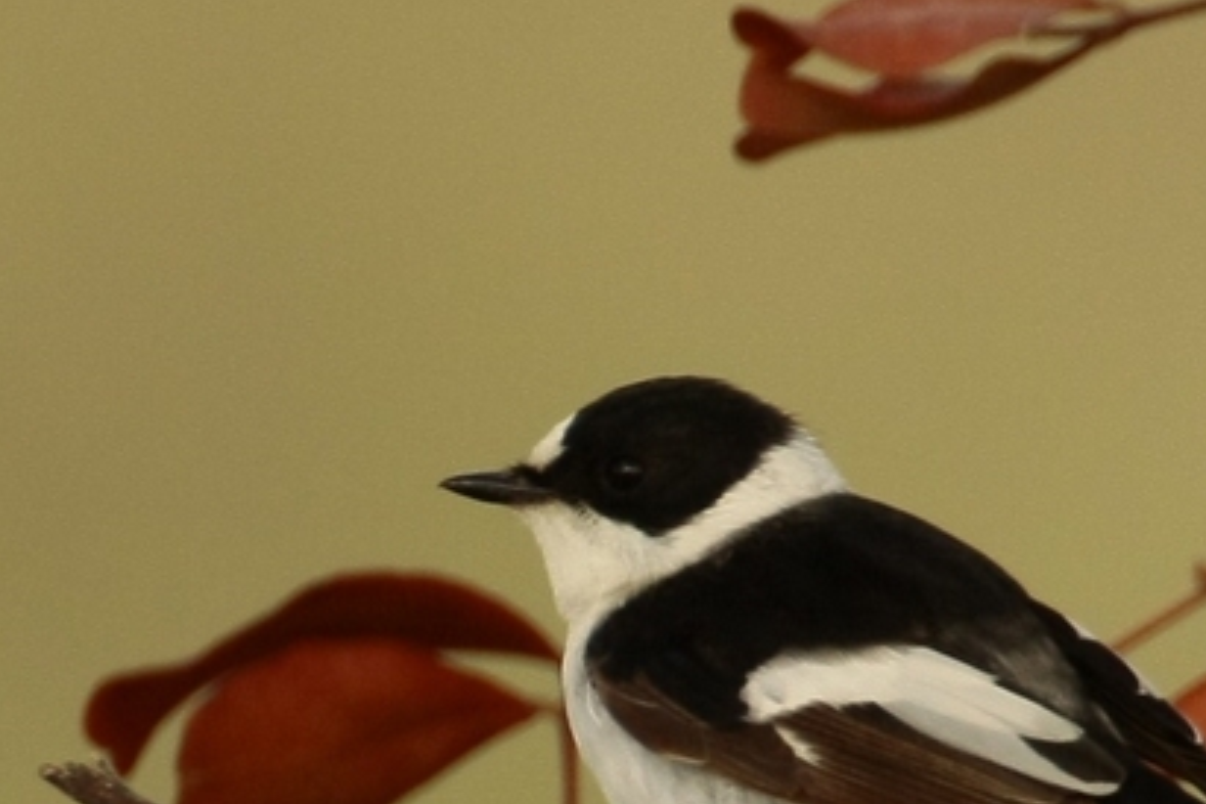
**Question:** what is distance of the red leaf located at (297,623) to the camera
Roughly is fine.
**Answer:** Approx. 58 cm.

